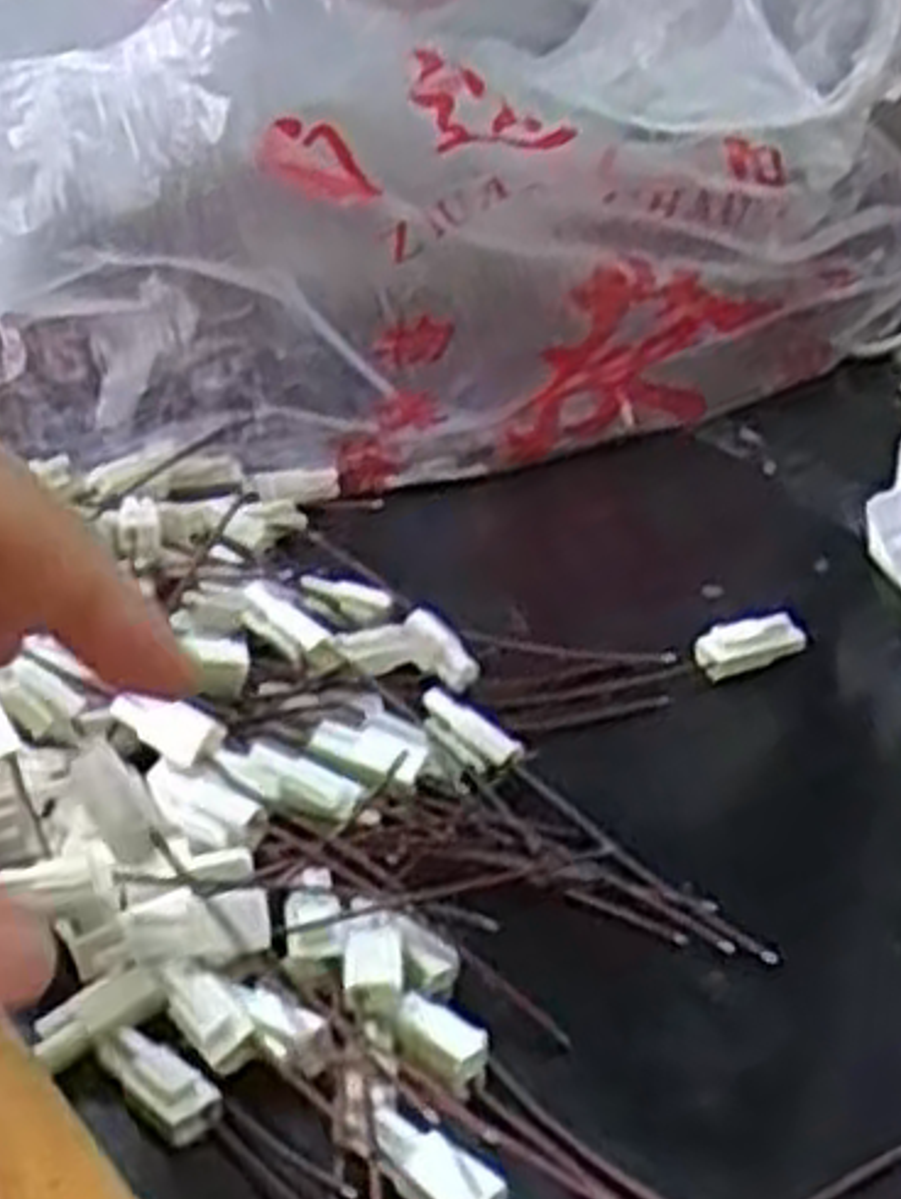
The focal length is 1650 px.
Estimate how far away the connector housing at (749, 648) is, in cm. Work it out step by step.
Endpoints: (693, 661), (804, 631)
True size ≈ 2.9 cm
Size in the image = √((804 - 693)² + (661 - 631)²) = 115 px
Depth = focal length · true size / size in the image = 1650 · 2.9 / 115 = 41.6 cm
